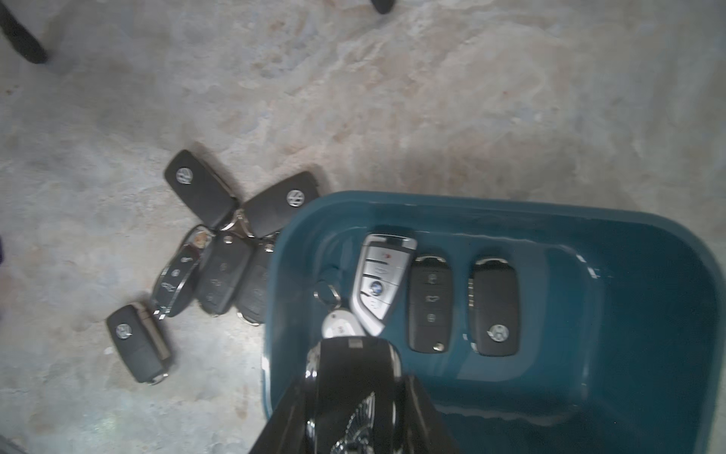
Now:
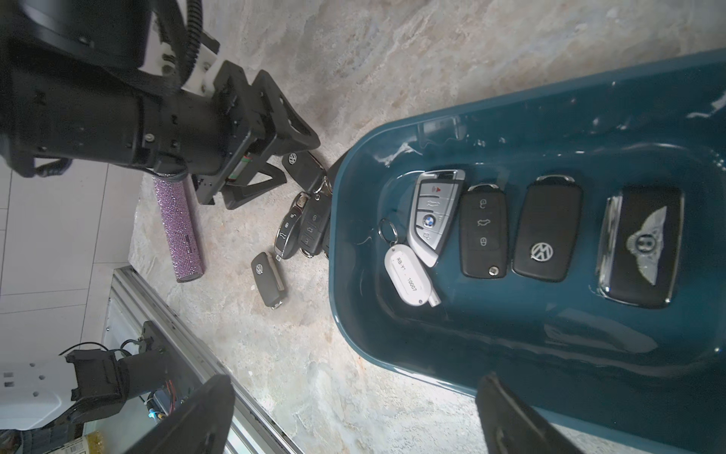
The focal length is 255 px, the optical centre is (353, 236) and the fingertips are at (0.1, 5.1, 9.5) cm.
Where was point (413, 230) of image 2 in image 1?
[358, 296]
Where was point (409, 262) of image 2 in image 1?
[353, 332]
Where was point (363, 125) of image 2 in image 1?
[293, 151]
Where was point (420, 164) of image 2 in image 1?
[366, 221]
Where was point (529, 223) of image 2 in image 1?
[484, 305]
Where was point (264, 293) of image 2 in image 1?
[134, 363]
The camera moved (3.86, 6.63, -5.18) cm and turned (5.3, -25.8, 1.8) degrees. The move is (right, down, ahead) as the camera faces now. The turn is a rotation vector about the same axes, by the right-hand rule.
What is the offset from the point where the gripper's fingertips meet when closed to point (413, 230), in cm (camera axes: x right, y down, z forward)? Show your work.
In image 1: (358, 296)
Lens distortion: small
Corrected for the turn = (358, 296) rotated by (-5.3, 25.8, -1.8) degrees = (487, 329)
Parallax in y = 329 − 230 = 99 px
Pixels from centre = 329 − 236 = 93 px
Depth = (focal length × move down − pixels from centre × move ahead) / parallax = (255 × 6.63 − 93 × (-5.18)) / 99 = (1690.65 − (-481.74)) / 99 = 2172.39 / 99 = 21.9 cm
Right of the camera = (x − centre x) × depth / focal length = (413 − 353) × 21.9 / 255 = 5.2 cm
Down from the camera = (y − centre y) × depth / focal length = (230 − 236) × 21.9 / 255 = -0.5 cm
Offset = (right, down, depth) − fingertips = (5.2, -0.5, 21.9) − (0.1, 5.1, 9.5) = (5.1, -5.6, 12.4) cm
Between the fingers? no
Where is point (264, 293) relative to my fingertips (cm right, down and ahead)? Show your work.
In image 1: (134, 363)
Lens distortion: small
Corrected for the turn = (134, 363) rotated by (-5.3, 25.8, -1.8) degrees = (284, 366)
Parallax in y = 366 − 293 = 73 px
Pixels from centre = 366 − 236 = 130 px
Depth = (focal length × move down − pixels from centre × move ahead) / parallax = (255 × 6.63 − 130 × (-5.18)) / 73 = (1690.65 − (-673.4)) / 73 = 2364.05 / 73 = 32.4 cm
Right of the camera ≈ -11.3 cm
Down from the camera ≈ 6.7 cm
Offset = (right, down, depth) − fingertips = (-11.3, 6.7, 32.4) − (0.1, 5.1, 9.5) = (-11.4, 1.6, 22.9) cm
Between the fingers? no
